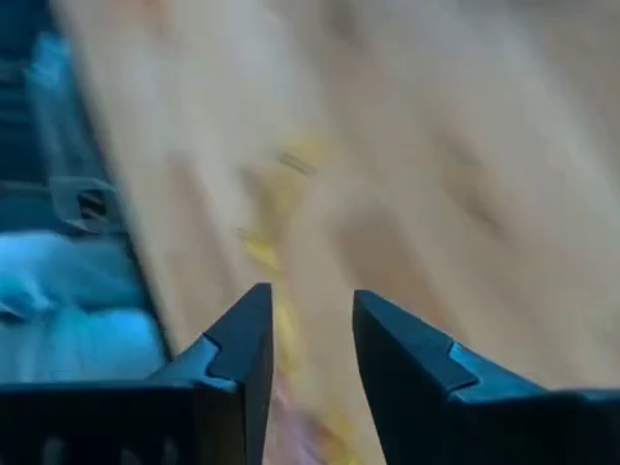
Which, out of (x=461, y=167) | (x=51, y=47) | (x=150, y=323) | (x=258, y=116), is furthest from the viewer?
(x=51, y=47)

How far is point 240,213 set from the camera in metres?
0.295

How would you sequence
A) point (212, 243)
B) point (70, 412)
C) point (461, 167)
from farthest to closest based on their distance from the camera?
point (212, 243) → point (461, 167) → point (70, 412)

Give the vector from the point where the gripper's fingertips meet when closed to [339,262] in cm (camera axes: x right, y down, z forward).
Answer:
(1.4, 0.0, 14.3)

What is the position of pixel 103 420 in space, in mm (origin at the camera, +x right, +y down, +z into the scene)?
(-18, 16, 35)

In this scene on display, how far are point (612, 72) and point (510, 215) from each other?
68mm

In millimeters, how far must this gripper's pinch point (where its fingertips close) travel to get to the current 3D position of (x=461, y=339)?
134

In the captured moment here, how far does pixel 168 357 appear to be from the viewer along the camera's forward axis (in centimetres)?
35.5

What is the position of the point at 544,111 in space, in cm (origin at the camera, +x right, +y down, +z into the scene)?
(10.3, -5.3, 19.0)

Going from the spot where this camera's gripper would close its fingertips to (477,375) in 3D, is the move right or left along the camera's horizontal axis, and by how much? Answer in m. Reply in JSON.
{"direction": "right", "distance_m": 0.022}

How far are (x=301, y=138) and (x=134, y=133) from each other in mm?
179

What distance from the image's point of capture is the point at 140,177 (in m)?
0.358

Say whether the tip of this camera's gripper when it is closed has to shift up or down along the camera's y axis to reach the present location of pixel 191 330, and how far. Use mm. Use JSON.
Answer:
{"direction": "down", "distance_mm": 60}

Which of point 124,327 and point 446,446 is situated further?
point 124,327

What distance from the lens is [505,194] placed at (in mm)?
201

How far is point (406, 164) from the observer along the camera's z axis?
0.741ft

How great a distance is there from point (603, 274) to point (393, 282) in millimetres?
94

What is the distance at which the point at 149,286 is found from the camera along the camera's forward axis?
14.24 inches

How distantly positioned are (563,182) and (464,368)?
0.153 meters

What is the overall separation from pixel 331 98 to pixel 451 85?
0.225 ft

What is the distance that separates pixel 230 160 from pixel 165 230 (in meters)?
0.093

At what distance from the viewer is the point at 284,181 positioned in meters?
0.271

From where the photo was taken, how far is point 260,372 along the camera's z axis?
73mm

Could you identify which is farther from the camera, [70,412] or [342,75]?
[342,75]

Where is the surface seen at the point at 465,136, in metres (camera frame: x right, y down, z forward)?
(0.075, -0.047, 0.208)

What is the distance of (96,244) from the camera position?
0.386m
